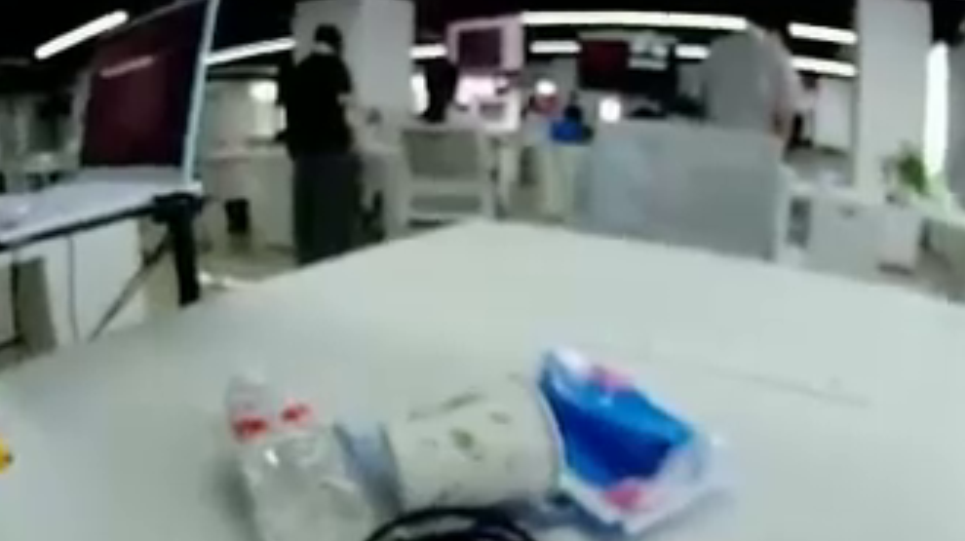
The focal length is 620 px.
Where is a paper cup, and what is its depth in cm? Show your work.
Pixel: (483, 448)
Opposite edges: (395, 470), (554, 430)
Size in the image = sqrt((554 - 395)^2 + (470 - 430)^2) = 164 px
Actual size: about 8.3 cm
Depth = focal length * actual size / size in the image = 620 * 8.3 / 164 = 31.4 cm
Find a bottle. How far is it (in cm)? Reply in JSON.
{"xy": [314, 516], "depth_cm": 30.7}
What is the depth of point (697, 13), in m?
4.78
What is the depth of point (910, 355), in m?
0.56
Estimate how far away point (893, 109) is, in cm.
380.1
